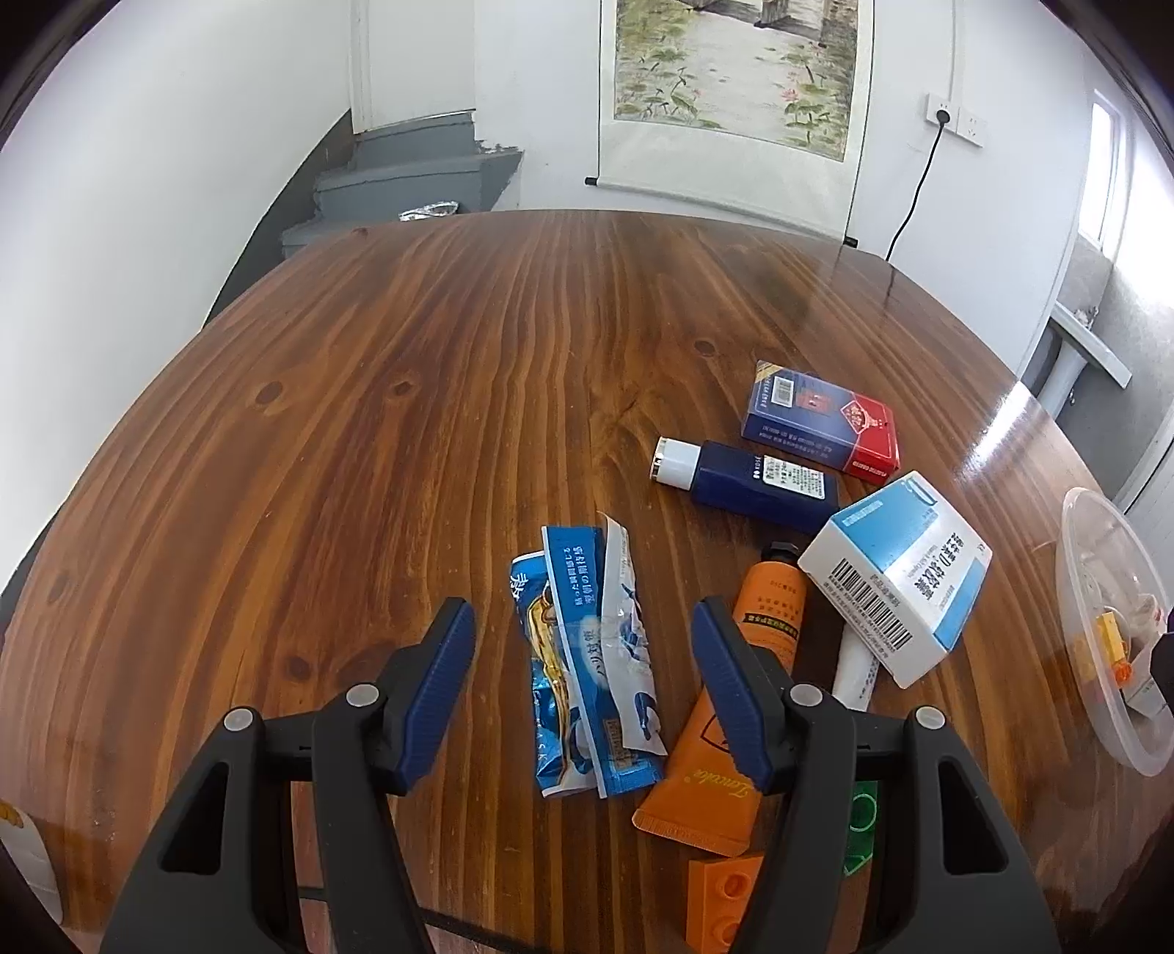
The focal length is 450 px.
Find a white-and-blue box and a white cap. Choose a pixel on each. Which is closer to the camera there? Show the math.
White-and-blue box: pixel (899, 561), depth ≈ 12.4 cm
White cap: pixel (674, 461), depth ≈ 19.0 cm
Comparison: 12.4 < 19.0
Answer: white-and-blue box
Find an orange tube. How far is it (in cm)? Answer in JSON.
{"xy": [703, 803], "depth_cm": 10.6}
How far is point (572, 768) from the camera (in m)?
0.112
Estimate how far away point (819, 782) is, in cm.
5.0
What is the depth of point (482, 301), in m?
0.338
